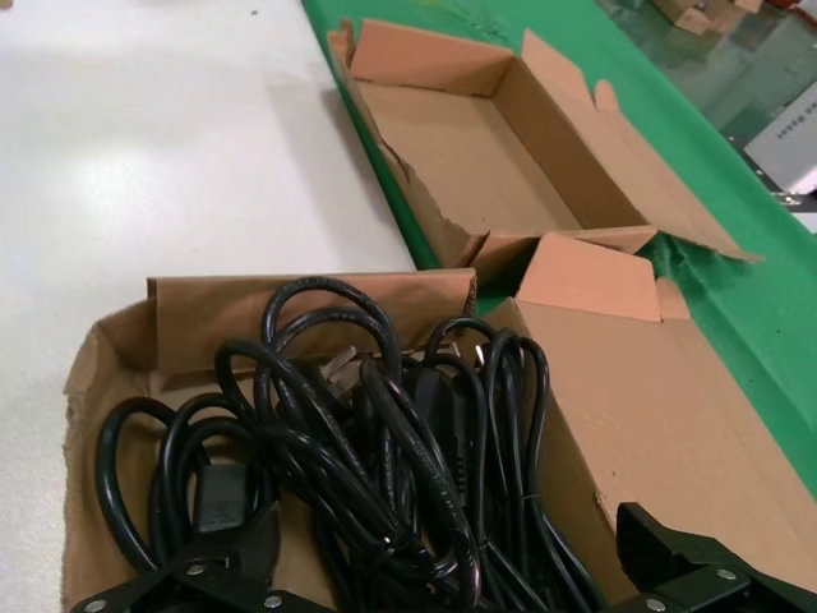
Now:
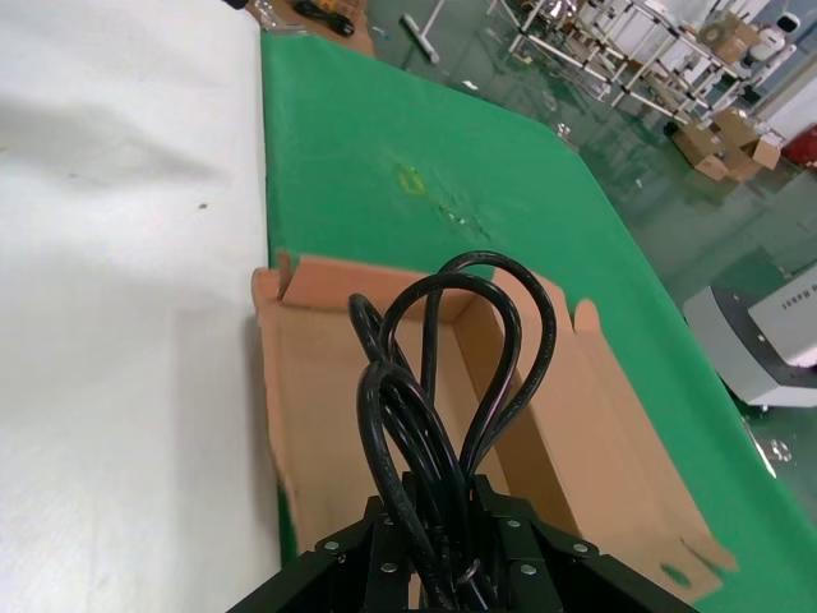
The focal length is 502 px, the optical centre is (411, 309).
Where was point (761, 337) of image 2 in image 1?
[759, 172]
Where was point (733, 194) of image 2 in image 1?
[717, 49]
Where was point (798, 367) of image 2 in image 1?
[798, 194]
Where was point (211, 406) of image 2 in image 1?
[316, 148]
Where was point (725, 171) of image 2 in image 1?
[707, 23]
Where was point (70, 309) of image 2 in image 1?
[179, 83]
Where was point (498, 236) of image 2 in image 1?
[512, 38]
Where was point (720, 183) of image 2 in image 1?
[703, 38]
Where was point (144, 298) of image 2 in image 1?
[234, 76]
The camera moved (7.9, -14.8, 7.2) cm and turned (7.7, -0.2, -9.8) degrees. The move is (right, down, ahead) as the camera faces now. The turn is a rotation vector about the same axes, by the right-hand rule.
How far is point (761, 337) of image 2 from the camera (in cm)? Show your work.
Match in image 1: (759, 172)
Lens distortion: small
Corrected for the turn = (759, 172) rotated by (-7.7, 0.2, 9.8) degrees = (767, 301)
Parallax in y = 301 - 337 = -36 px
Pixels from centre = 301 - 309 = -8 px
Depth = (focal length * move down - pixels from centre * move ahead) / parallax = (502 * (-14.8) - (-8) * 7.2) / (-36) = (-7429.6 - (-57.6)) / (-36) = -7372 / (-36) = 204.8 cm
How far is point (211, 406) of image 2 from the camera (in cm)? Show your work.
Match in image 1: (316, 148)
Lens distortion: small
Corrected for the turn = (316, 148) rotated by (-7.7, 0.2, 9.8) degrees = (343, 207)
Parallax in y = 207 - 406 = -199 px
Pixels from centre = 207 - 309 = -102 px
Depth = (focal length * move down - pixels from centre * move ahead) / parallax = (502 * (-14.8) - (-102) * 7.2) / (-199) = (-7429.6 - (-734.4)) / (-199) = -6695.2 / (-199) = 33.6 cm
